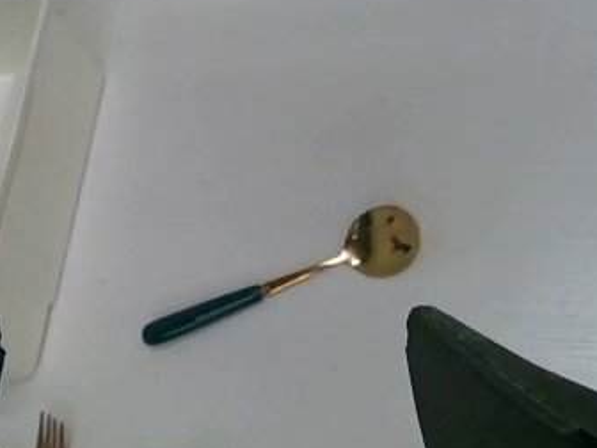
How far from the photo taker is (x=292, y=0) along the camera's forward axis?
0.499 m

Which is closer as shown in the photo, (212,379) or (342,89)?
(212,379)

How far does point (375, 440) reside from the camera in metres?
0.389

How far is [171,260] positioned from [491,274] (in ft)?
0.661

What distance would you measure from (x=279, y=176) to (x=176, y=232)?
79mm

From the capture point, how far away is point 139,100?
1.691 feet

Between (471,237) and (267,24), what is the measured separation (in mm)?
212

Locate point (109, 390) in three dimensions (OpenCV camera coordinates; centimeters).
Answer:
(-12.4, 10.9, 44.9)

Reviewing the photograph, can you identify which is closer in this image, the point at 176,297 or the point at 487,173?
the point at 487,173

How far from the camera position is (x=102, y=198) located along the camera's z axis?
49.8 centimetres

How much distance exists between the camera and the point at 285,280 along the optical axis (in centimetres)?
43.3

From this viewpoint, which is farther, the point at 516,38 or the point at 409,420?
the point at 516,38

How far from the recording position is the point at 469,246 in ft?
1.336

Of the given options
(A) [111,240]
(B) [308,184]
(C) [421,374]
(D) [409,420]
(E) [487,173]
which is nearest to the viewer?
(C) [421,374]

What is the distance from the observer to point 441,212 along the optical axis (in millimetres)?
418

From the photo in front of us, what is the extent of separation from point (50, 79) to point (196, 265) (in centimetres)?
16.0

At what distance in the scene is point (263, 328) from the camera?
16.90 inches

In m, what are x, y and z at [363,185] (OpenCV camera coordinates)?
(0.039, -0.023, 0.439)

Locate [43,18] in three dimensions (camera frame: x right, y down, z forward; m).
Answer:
(-0.166, -0.134, 0.445)

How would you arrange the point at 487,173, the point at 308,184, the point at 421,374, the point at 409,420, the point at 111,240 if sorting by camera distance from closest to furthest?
the point at 421,374 < the point at 409,420 < the point at 487,173 < the point at 308,184 < the point at 111,240

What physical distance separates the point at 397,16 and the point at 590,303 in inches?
8.51

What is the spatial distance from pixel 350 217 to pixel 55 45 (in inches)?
9.02

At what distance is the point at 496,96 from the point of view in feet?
1.412
